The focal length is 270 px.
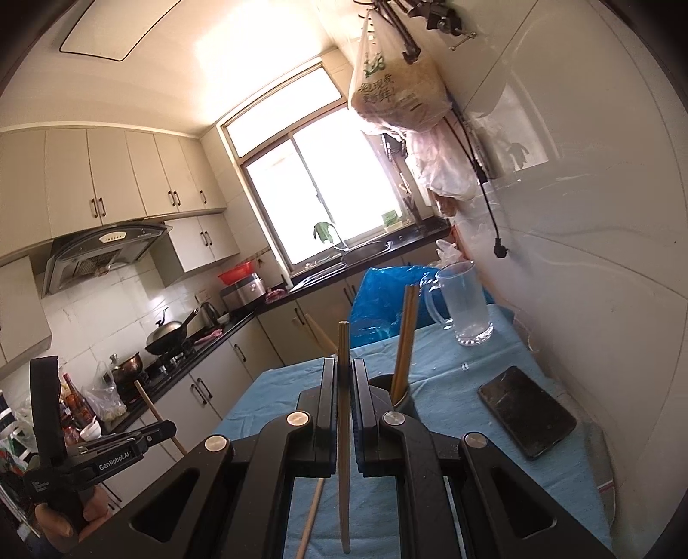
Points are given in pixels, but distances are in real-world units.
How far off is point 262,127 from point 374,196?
126.2 cm

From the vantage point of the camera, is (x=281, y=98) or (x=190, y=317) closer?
(x=190, y=317)

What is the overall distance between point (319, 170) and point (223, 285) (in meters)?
1.348

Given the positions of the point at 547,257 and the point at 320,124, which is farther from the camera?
the point at 320,124

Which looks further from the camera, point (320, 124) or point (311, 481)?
point (320, 124)

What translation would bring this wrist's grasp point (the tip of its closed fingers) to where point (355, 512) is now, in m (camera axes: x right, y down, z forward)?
(0.019, 0.225, 0.113)

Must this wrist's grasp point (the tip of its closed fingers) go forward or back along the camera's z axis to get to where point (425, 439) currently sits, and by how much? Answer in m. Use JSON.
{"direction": "back", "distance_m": 0.066}

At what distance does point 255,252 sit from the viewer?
90.53 inches

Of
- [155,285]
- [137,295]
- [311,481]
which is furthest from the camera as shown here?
[155,285]

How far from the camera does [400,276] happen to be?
885 millimetres

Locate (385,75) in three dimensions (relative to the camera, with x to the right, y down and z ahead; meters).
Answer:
(0.099, -0.479, 0.413)

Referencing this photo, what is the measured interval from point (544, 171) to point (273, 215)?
89.55 inches

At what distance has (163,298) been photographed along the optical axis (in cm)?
169.3

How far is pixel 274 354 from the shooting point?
6.236 ft

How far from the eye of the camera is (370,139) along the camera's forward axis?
5.932 ft

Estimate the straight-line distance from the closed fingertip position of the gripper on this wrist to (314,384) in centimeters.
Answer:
51.2

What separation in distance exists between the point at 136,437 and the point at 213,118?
272.2 centimetres

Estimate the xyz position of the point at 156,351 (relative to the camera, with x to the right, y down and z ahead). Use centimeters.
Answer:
(-109.2, 32.6, 127.6)

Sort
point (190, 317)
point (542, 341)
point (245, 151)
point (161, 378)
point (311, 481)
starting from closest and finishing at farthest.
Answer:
1. point (311, 481)
2. point (542, 341)
3. point (161, 378)
4. point (190, 317)
5. point (245, 151)

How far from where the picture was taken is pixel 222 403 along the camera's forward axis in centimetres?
127.7

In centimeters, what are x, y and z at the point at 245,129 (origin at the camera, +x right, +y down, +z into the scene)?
(-90.1, -161.1, 204.1)

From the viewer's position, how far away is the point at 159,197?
1.458 metres

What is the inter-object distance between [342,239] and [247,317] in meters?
1.006

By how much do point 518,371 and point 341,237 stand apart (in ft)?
6.509

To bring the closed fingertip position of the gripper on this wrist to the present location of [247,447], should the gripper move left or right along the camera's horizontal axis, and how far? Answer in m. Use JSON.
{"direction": "left", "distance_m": 0.027}

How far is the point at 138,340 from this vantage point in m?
1.374

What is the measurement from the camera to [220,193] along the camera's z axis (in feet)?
7.117
